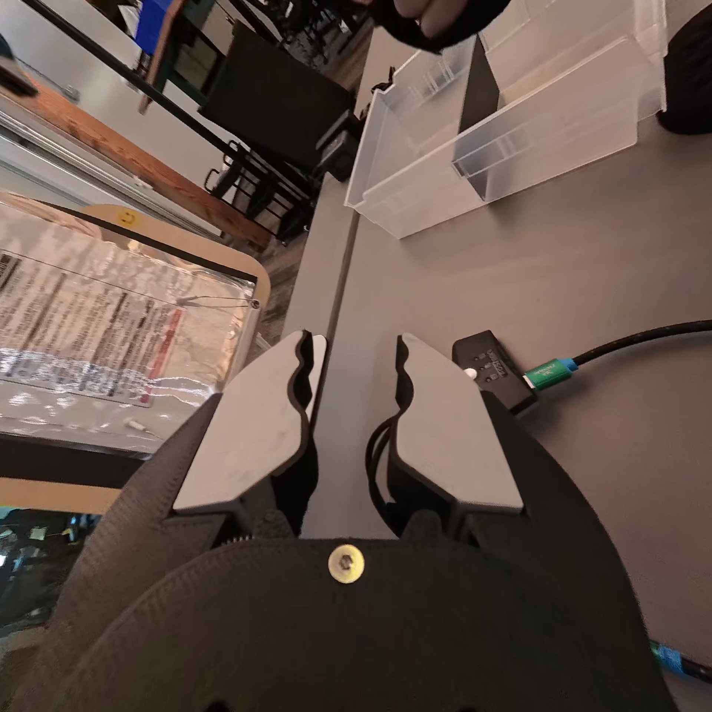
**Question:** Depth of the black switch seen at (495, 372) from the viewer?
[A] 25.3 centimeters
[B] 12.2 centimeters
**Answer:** A

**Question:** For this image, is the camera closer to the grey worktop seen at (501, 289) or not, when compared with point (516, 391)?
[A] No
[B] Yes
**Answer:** A

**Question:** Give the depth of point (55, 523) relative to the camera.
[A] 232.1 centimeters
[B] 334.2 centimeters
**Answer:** B

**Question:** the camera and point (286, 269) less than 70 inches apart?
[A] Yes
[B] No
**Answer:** B

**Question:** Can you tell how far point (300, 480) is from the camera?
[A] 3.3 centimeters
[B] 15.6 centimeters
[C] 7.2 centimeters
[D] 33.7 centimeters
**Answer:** C

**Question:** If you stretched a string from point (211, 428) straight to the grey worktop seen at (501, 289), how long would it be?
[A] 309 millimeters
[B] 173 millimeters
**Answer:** A

